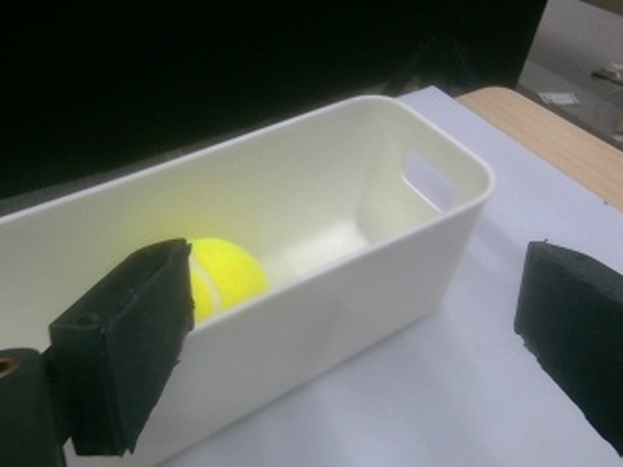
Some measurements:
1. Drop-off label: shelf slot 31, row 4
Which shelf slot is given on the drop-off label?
Slot 31
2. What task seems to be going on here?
Handling a ball in a bin
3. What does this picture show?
A yellow tennis ball sits inside a long white plastic bin on a white surface, with dark gripper fingers on either side of the view.
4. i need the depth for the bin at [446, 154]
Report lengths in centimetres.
21.1 cm, roughly.
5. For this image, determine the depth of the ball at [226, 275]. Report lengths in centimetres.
Approximately 20.1 cm.
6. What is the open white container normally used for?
It is normally used for storing and organizing small items.
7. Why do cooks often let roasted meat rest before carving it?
Resting helps the meat hold on to its juices when it is cut.
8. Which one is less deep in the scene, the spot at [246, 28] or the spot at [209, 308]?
The nearer one is the spot at [209, 308].
